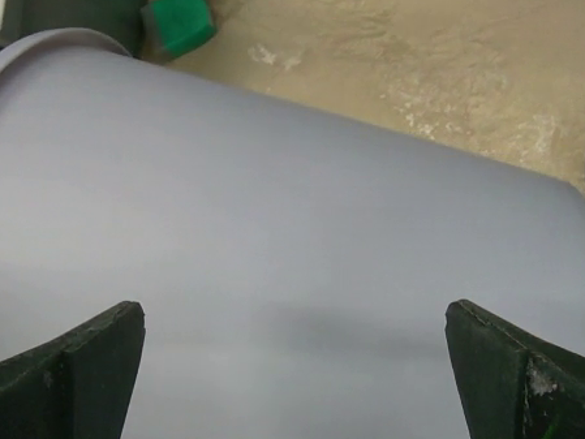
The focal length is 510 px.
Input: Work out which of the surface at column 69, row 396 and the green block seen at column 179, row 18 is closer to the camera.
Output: The surface at column 69, row 396
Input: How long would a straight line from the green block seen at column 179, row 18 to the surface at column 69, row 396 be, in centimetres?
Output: Approx. 37.7 centimetres
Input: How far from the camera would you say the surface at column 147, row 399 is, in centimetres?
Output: Approx. 20.6 centimetres
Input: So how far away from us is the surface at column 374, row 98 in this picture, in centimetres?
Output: Approx. 40.3 centimetres
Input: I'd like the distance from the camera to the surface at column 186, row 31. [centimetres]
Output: Approx. 41.9 centimetres
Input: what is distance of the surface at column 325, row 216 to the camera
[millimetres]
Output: Approx. 211 millimetres
